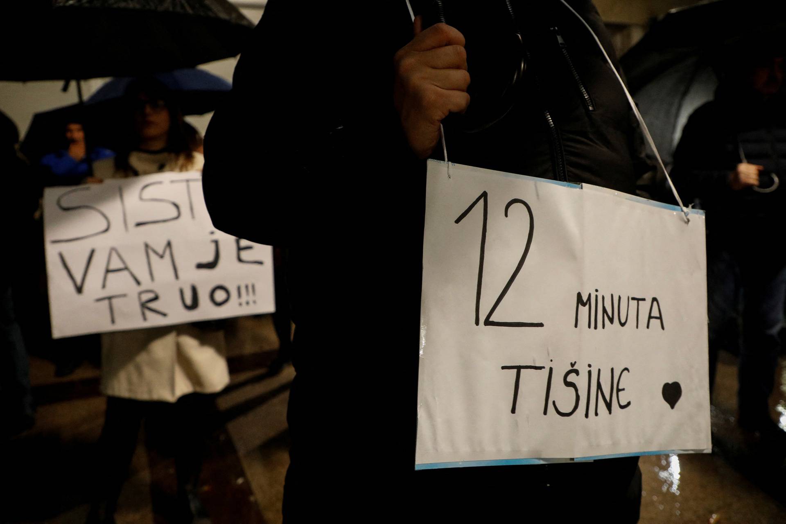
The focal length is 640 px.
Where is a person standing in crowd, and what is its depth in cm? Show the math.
Location: (71, 174)
Edges: (71, 372), (74, 118)
Apparent size = sqrt((74 - 71)**2 + (372 - 118)**2) = 254 px
Real size ~ 137.8 cm
Depth = focal length * real size / apparent size = 640 * 137.8 / 254 = 347.2 cm
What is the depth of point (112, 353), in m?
2.107
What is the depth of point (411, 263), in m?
1.118
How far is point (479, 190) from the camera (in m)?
1.077
